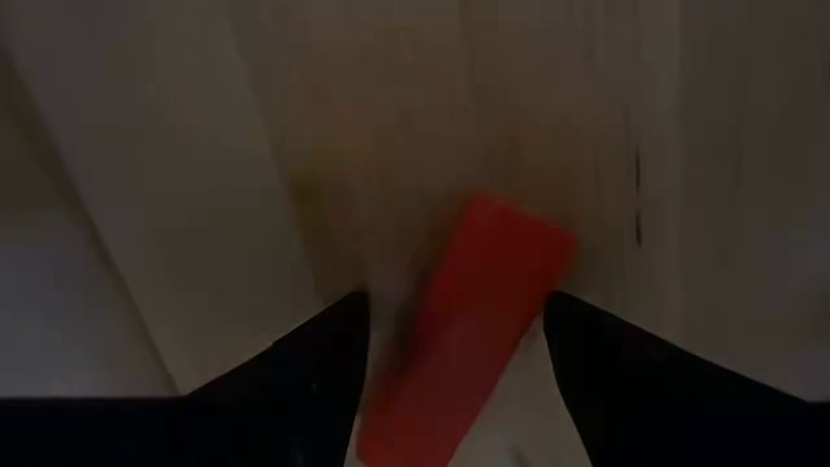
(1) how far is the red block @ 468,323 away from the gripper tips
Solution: 5 mm
